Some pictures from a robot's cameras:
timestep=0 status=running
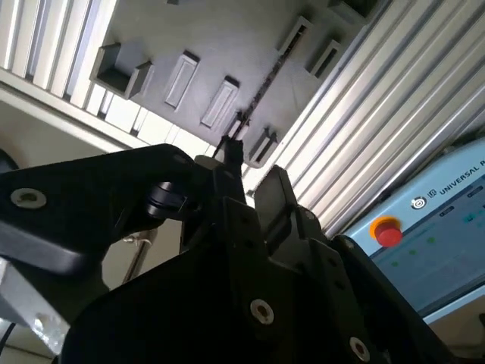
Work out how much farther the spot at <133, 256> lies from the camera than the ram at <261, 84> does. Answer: 0.198m
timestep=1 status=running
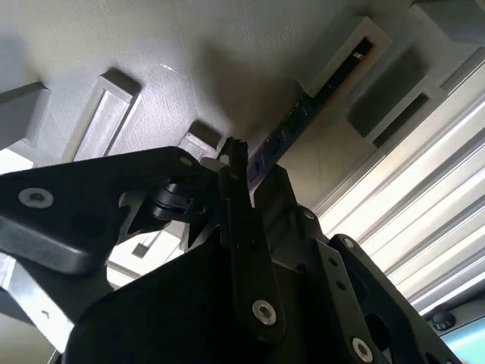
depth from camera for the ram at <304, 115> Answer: 0.136m
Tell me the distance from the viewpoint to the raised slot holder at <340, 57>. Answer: 0.119m
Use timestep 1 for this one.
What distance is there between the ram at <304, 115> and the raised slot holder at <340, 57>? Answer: 0.028m
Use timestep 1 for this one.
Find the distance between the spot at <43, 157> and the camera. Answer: 0.167m
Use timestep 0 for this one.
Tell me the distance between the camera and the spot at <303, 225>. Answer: 0.112m
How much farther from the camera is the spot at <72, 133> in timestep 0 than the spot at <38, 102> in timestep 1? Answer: 0.199m
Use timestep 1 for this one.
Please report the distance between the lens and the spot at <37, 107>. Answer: 0.152m
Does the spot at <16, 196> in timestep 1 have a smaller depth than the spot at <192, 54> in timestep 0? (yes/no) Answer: yes
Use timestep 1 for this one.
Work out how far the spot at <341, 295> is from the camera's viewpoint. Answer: 0.077m
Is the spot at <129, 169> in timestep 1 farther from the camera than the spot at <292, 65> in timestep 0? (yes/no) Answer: no
